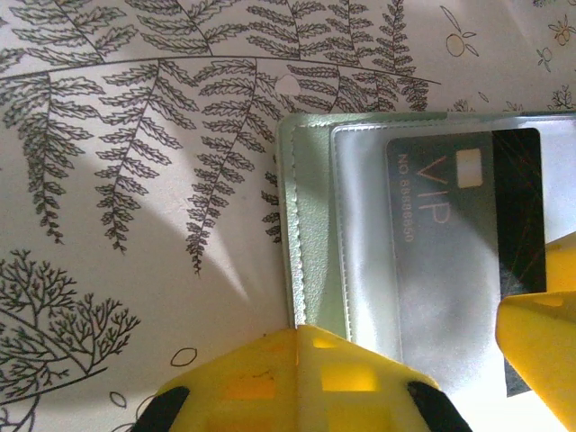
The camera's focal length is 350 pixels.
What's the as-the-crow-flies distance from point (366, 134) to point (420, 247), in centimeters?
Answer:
Approx. 3.6 centimeters
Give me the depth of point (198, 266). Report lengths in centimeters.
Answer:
Approx. 8.6 centimeters
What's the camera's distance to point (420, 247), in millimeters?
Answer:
Approx. 102 millimeters
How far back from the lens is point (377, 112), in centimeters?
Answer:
Approx. 9.9 centimeters
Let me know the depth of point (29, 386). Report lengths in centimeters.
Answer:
Approx. 7.3 centimeters
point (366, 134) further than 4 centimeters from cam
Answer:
Yes
